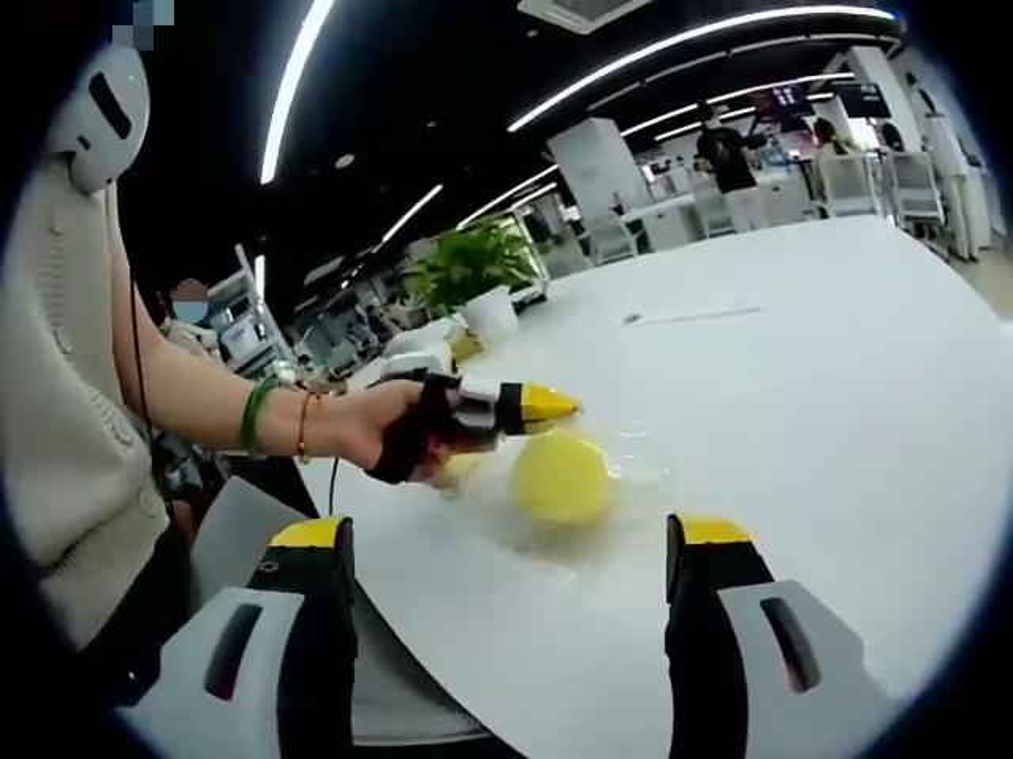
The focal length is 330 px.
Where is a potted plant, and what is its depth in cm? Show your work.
Location: (472, 268)
Edge pixels: (453, 311), (501, 227)
Size in pixels = sqrt((501 - 453)**2 + (311 - 227)**2) = 97 px
True size ~ 27.0 cm
Distance = focal length * true size / size in pixels = 330 * 27.0 / 97 = 91.9 cm
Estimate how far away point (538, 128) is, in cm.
434.2
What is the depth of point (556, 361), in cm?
59.5
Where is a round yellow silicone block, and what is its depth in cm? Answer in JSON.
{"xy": [561, 498], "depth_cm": 22.9}
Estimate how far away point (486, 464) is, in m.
0.405
